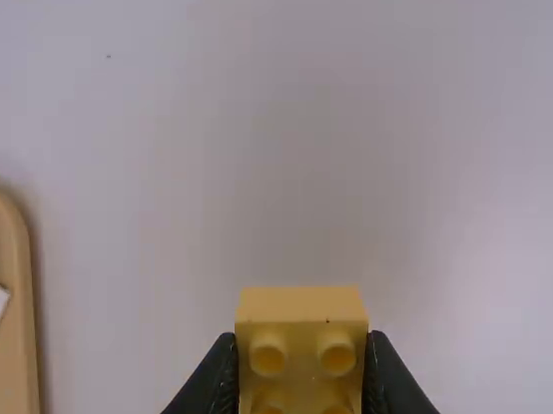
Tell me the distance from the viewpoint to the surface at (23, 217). 0.217 metres.
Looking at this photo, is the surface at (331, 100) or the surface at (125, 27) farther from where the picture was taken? The surface at (125, 27).
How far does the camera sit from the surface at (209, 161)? 0.186 metres.
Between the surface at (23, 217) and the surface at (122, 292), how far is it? 0.072 metres.
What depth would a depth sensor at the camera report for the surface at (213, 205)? 0.186 metres.
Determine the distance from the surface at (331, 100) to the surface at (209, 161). 0.063 metres.
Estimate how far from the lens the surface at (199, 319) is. 0.191 metres.
